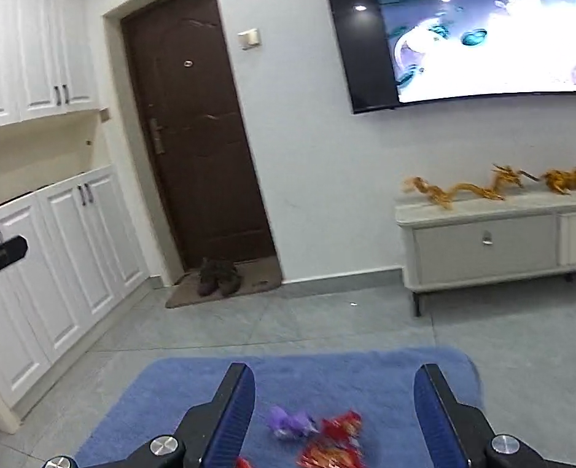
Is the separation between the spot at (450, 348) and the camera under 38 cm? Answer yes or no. no
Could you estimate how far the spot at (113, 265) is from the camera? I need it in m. 2.203 m from the camera.
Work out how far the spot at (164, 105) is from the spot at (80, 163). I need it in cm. My estimate is 70.1 cm.
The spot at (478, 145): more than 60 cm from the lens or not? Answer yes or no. yes
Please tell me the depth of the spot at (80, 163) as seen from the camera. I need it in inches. Around 90.5 in.
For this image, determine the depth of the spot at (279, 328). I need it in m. I'd say 1.627 m.
